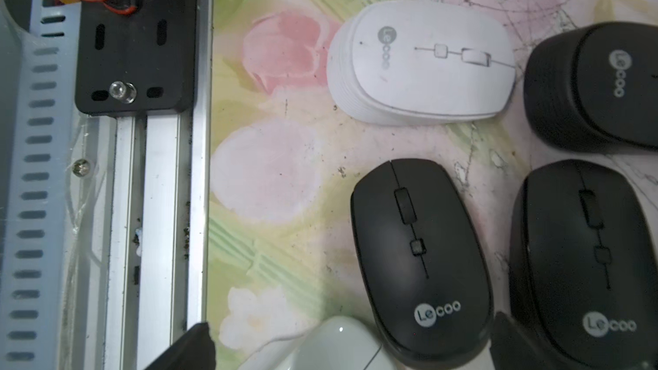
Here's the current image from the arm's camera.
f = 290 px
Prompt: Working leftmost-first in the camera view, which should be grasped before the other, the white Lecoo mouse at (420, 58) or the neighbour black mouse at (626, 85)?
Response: the white Lecoo mouse

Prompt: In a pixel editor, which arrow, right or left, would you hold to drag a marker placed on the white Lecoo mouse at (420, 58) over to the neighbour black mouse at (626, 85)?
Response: right

